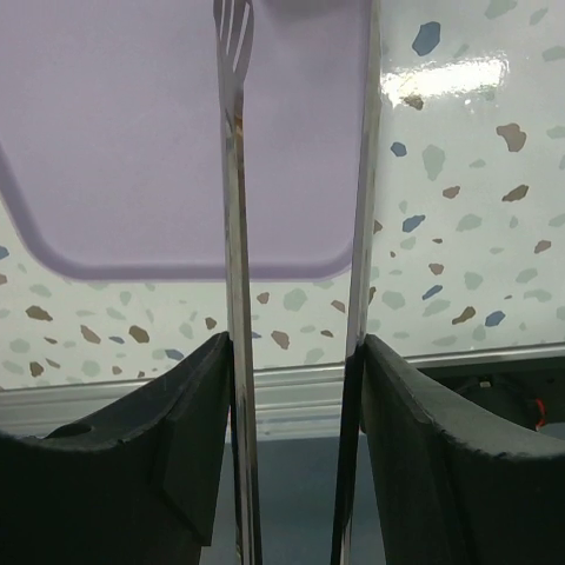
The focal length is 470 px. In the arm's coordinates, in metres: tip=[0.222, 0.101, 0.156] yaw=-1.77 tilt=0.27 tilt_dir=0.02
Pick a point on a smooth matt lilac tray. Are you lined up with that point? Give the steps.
Smooth matt lilac tray: at (87, 97)
Where the gripper would land: (313, 175)
Gap right in the image ≈ -0.122 m
Gap up in the image ≈ 0.044 m
Image right, in the arm's axes = (cos(yaw), sin(yaw)) = (cos(-1.77), sin(-1.77)) = (-0.198, -0.980)
Image up, in the arm's axes = (-sin(yaw), cos(yaw)) = (0.980, -0.198)
Move = gap right * image right + gap up * image up = -0.122 * (-0.198, -0.980) + 0.044 * (0.980, -0.198) = (0.067, 0.111) m
Goal = tip + move = (0.222, 0.101) + (0.067, 0.111) = (0.289, 0.212) m
Length of the move = sqrt(0.067^2 + 0.111^2) = 0.130 m
Lined up (within 0.02 m)? 0.130 >= 0.02, so no
